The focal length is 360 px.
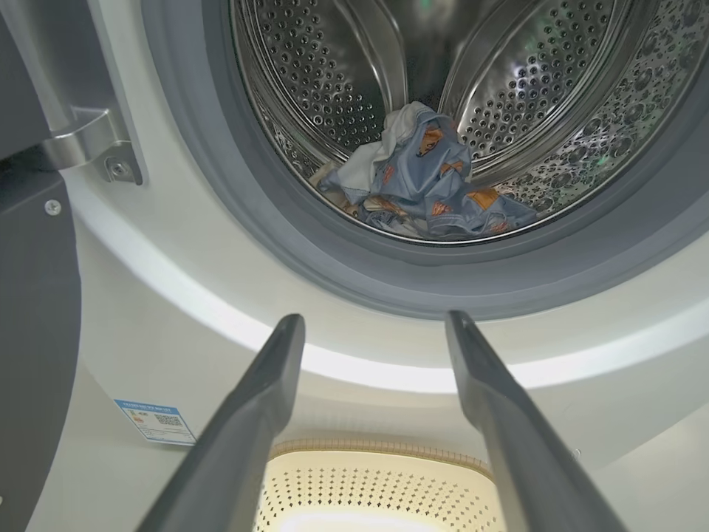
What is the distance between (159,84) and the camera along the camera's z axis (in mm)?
153

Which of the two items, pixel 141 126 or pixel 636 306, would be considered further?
pixel 636 306

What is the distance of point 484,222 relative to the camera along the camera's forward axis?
11.63 inches

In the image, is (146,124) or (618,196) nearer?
(146,124)

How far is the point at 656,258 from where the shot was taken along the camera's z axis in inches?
8.11

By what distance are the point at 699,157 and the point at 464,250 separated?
15.0 centimetres

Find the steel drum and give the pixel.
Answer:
(309,81)

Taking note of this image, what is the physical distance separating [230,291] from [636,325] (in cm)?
28.2

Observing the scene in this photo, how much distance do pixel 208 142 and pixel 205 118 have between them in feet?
0.04

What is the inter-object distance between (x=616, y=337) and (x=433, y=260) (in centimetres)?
14.2

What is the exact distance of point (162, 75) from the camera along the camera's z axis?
150mm

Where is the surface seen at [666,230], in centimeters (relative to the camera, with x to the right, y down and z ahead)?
(18.1, -2.1, 19.7)

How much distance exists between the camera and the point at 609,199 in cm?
23.5

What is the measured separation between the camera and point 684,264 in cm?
20.8

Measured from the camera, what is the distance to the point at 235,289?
236 millimetres

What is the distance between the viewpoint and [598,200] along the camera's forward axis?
24.2 cm

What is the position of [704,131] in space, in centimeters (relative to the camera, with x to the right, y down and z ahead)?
(20.0, -7.7, 18.8)

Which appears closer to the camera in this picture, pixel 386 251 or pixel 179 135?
pixel 179 135
